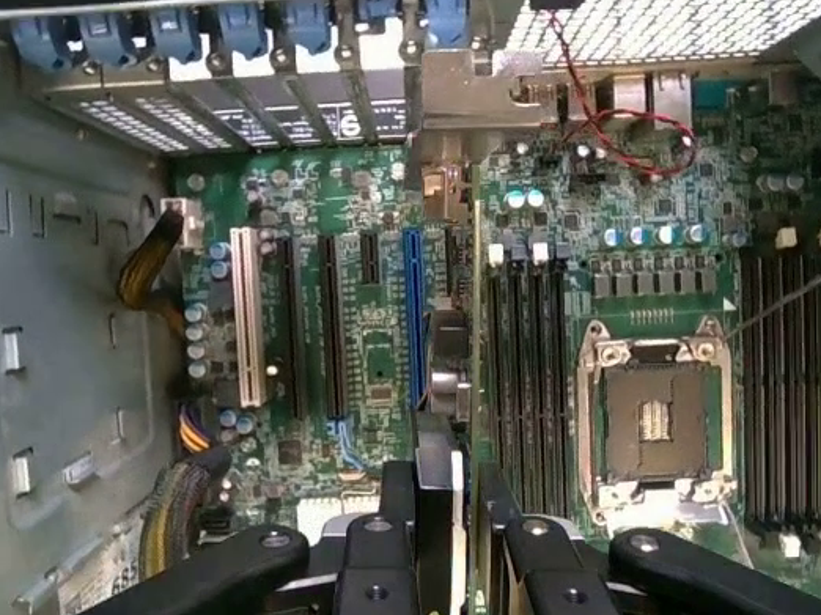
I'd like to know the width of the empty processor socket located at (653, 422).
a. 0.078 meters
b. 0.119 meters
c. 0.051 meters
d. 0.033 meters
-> a.
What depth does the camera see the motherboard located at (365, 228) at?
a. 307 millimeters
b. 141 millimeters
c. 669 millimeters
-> a.
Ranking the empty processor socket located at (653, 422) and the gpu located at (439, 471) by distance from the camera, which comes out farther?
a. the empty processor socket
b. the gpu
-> a.
